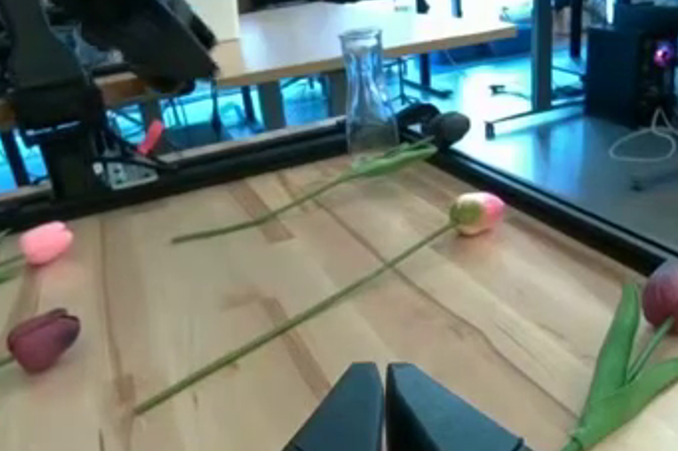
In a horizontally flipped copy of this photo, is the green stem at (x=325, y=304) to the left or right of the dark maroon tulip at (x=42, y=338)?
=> left
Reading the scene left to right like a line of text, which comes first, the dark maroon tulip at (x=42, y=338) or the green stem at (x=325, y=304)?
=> the dark maroon tulip
